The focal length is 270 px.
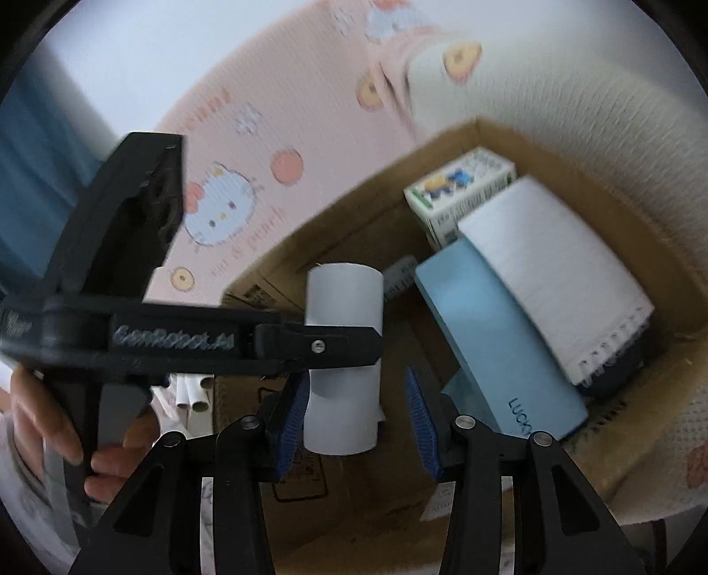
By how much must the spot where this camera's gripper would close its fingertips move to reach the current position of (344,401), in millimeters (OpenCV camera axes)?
(-6, 15, -1)

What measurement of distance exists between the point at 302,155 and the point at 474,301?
1.429 ft

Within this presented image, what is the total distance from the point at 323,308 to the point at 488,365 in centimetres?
9.4

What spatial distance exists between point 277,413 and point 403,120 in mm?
474

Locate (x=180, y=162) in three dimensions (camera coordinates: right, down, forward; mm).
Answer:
(-88, -68, 105)

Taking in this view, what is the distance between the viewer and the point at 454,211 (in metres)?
0.172

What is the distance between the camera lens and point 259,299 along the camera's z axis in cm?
27.2

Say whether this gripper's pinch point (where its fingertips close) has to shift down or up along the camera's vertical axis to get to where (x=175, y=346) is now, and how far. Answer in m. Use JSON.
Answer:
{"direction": "up", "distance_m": 0.024}

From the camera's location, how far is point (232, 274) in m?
0.581

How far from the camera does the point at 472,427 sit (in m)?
0.073

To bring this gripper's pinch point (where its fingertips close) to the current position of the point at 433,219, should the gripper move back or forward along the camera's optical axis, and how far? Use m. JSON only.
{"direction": "forward", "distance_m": 0.048}

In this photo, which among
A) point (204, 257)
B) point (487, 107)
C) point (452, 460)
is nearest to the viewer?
point (452, 460)

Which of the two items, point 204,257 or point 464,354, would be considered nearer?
point 464,354

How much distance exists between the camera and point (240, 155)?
44.2cm

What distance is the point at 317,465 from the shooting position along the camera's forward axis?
209mm

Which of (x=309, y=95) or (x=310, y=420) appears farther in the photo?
(x=309, y=95)

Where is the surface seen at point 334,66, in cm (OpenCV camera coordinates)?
(-3.4, -39.1, 33.8)

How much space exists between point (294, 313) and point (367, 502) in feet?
0.720

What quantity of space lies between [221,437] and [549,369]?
146 millimetres

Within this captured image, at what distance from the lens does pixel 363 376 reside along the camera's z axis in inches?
5.20

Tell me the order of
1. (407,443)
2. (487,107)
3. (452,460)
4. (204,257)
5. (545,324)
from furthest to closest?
(204,257)
(407,443)
(487,107)
(545,324)
(452,460)

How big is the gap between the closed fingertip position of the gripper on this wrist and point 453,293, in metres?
0.081

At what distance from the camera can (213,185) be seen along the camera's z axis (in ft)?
1.549

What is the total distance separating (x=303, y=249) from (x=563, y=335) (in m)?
0.212

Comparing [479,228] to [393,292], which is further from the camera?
[393,292]

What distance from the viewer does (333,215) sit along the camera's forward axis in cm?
22.1

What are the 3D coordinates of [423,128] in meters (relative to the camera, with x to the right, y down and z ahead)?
(0.117, -0.286, 0.390)
